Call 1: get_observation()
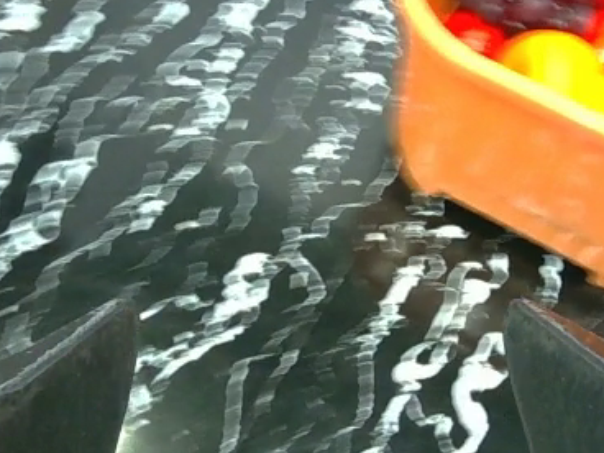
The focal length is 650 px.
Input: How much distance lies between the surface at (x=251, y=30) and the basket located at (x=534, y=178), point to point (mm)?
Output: 292 mm
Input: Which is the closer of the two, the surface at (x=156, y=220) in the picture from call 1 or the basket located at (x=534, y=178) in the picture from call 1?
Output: the basket located at (x=534, y=178) in the picture from call 1
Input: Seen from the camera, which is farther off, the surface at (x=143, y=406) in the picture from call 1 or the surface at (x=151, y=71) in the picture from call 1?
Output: the surface at (x=151, y=71) in the picture from call 1
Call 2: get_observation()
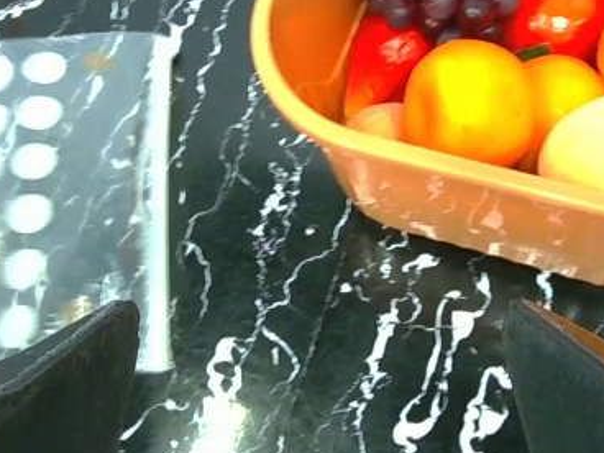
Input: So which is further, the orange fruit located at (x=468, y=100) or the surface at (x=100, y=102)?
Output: the surface at (x=100, y=102)
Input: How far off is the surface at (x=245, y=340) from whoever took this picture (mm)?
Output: 436 mm
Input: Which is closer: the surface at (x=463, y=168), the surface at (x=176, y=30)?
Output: the surface at (x=463, y=168)
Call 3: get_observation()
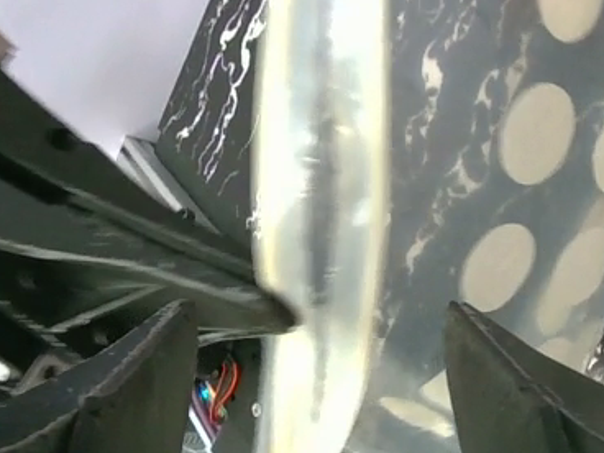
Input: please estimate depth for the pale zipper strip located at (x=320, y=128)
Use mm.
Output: 137 mm
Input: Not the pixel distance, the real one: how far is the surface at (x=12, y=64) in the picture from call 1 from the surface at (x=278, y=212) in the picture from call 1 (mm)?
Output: 259 mm
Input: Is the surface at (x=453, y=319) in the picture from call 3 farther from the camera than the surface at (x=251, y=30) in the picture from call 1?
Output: no
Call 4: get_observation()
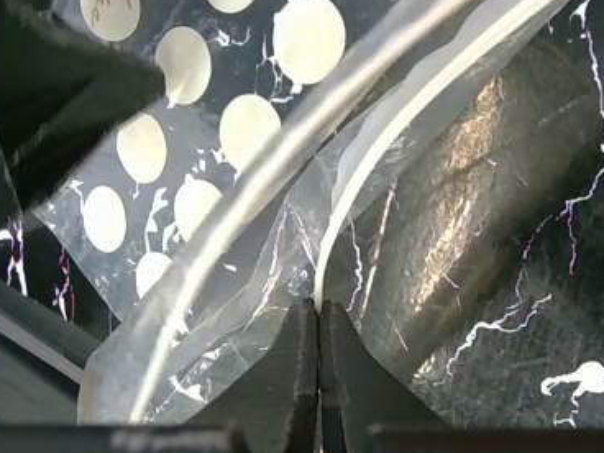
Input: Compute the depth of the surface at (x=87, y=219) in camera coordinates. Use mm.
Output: 300 mm
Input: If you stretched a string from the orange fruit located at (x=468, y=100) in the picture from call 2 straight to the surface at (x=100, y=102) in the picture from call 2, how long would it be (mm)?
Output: 330 mm
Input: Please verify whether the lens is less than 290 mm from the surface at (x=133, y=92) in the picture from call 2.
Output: no
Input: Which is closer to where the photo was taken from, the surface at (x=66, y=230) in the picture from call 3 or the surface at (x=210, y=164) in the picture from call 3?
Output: the surface at (x=66, y=230) in the picture from call 3
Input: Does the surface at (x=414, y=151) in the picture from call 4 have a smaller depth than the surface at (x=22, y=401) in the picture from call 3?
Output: no
